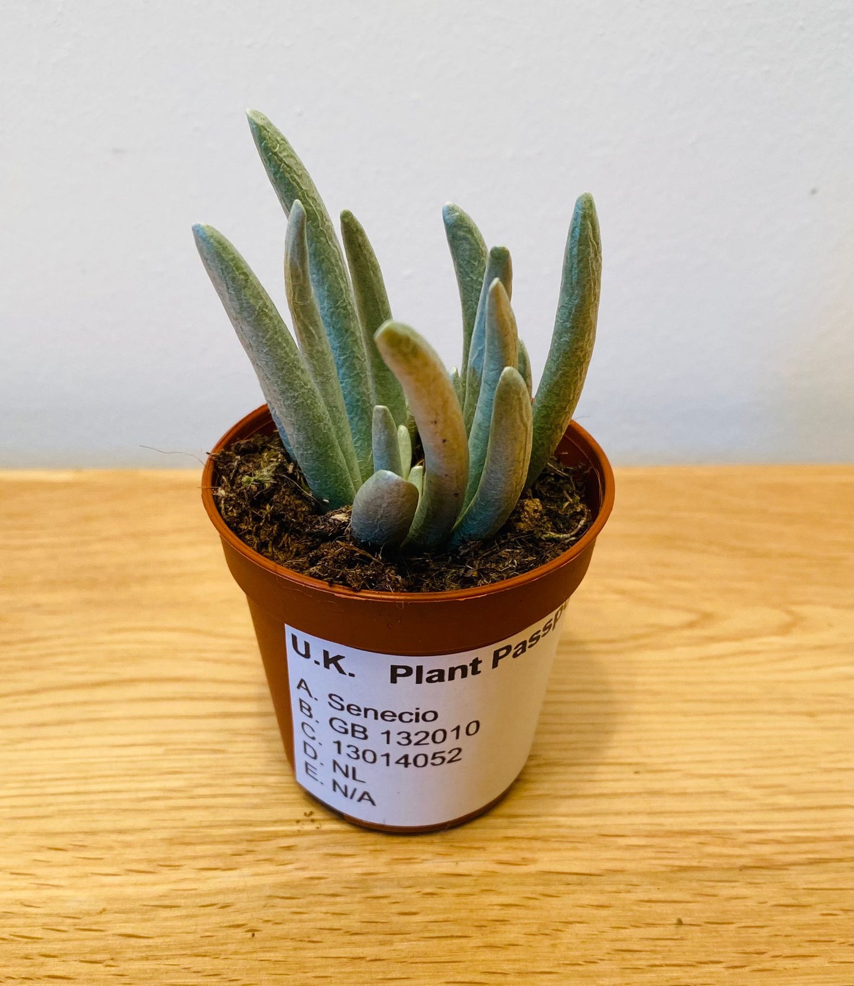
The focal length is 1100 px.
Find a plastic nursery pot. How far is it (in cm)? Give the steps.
Location: (409, 671)
Endpoints: (276, 710), (560, 627)
Size in pixels = √((560 − 276)² + (710 − 627)²) = 296 px
Actual size ≈ 4.5 cm
Distance = focal length × actual size ÷ size in pixels = 1100 × 4.5 ÷ 296 = 16.7 cm
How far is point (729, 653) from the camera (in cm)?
22.5
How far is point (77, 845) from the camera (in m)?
0.181
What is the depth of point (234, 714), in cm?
20.9
